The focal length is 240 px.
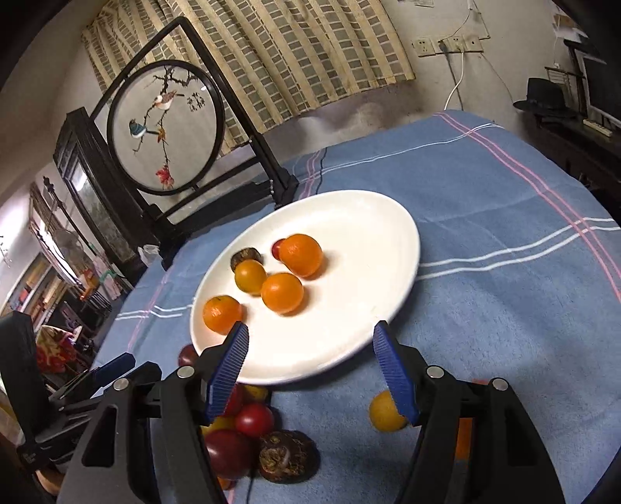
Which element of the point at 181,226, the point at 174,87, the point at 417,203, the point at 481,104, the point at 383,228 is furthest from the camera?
the point at 481,104

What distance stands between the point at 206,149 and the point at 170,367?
1.252ft

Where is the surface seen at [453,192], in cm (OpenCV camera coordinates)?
(17.6, -9.0, 25.2)

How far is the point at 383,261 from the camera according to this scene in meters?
0.216

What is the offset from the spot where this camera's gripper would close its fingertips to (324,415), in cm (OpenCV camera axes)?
(0.8, 7.0, 1.5)

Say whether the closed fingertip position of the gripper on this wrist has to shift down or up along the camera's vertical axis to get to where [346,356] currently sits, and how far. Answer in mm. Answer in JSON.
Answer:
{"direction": "down", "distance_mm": 20}

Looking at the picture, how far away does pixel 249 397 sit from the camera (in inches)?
6.16

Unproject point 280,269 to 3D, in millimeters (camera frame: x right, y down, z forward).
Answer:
(-38, 7, 285)

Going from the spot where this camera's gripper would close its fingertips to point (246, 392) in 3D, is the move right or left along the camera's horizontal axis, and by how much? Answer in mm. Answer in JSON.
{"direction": "left", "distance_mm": 51}

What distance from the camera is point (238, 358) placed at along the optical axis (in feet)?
0.326

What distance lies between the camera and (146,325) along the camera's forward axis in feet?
1.148

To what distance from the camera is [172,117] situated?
339 millimetres

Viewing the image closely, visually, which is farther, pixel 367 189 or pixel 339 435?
pixel 367 189

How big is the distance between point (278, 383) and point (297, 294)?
0.282 feet

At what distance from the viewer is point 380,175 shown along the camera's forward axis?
0.363m

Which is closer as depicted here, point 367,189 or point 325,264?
point 325,264

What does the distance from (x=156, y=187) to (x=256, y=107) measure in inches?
22.59

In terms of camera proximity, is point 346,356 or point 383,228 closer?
point 346,356

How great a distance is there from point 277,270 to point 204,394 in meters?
0.222

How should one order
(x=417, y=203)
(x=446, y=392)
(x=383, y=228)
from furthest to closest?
(x=417, y=203), (x=383, y=228), (x=446, y=392)

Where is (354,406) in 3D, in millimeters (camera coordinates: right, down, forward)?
(29, 98, 141)

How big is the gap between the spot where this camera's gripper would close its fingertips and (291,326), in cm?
8.9

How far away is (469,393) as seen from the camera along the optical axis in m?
0.064

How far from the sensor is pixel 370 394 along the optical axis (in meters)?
0.143

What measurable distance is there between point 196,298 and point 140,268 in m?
1.688

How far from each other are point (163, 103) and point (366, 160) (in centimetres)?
42.6

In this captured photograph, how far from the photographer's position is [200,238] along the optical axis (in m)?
0.517
